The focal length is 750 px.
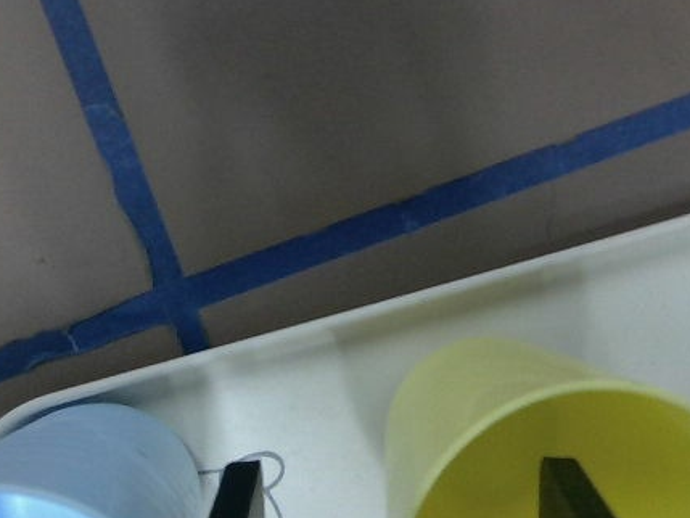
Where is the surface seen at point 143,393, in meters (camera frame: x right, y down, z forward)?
(-0.057, 0.038, 0.213)

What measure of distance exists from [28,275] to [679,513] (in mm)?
182

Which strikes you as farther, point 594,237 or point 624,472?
point 594,237

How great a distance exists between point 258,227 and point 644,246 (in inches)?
4.49

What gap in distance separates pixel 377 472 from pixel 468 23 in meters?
0.134

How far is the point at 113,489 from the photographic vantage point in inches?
6.02

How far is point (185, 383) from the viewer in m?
0.215

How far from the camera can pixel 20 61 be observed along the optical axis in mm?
204

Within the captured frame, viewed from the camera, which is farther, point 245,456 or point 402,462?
point 245,456

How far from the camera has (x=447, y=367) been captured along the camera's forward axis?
0.689 feet

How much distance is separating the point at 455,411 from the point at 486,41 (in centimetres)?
10.6

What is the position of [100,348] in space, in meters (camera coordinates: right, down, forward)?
(-0.070, 0.026, 0.215)

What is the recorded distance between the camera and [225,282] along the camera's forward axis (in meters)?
0.216

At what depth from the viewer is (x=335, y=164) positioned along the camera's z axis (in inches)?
8.46

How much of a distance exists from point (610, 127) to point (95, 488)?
169 millimetres

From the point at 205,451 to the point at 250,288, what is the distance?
0.049m

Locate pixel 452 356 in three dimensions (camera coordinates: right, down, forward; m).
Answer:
(0.031, 0.028, 0.215)

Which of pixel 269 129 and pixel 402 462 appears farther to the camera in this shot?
pixel 269 129

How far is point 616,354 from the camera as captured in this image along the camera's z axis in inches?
8.86

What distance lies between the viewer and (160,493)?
0.171 meters

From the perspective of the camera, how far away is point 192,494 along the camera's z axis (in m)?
0.200
